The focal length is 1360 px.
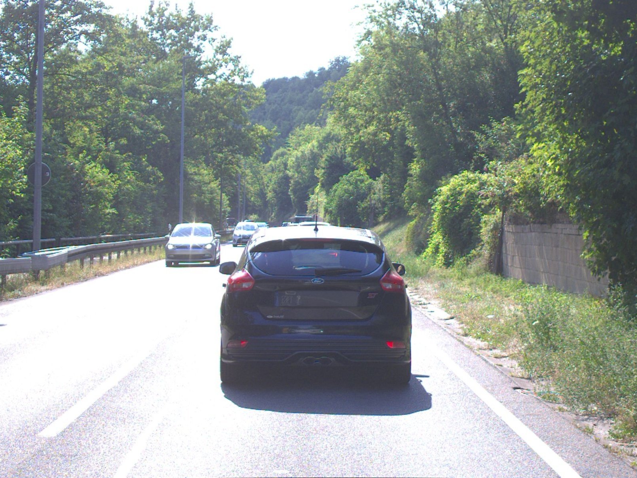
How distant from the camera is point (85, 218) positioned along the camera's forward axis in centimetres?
5528

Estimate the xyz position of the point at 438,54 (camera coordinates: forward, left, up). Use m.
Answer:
(55.39, -4.90, 7.43)

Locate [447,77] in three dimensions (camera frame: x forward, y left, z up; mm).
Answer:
(57165, -5412, 6735)

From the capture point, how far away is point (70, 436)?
31.1ft

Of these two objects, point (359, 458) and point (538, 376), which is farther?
point (538, 376)

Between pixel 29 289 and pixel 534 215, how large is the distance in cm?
1083

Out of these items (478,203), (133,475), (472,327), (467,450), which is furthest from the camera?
(478,203)

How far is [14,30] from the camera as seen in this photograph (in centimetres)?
5912

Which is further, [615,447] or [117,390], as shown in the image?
[117,390]

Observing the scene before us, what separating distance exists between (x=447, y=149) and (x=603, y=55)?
1456 inches

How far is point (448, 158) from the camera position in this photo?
5446 centimetres

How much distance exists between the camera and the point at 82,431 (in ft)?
32.0

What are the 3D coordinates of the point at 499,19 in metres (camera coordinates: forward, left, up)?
(55.88, -7.44, 8.93)

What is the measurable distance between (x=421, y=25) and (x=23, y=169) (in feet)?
66.9

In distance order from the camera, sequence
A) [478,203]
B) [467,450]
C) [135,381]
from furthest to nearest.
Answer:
[478,203]
[135,381]
[467,450]

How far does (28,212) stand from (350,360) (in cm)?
3479

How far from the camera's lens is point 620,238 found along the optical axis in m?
18.5

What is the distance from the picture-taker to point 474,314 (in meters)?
21.8

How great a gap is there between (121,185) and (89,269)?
2865 centimetres

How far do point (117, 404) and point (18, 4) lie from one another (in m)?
51.0

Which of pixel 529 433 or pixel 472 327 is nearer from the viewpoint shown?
pixel 529 433

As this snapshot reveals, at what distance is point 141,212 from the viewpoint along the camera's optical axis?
7291cm

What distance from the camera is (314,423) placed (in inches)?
405
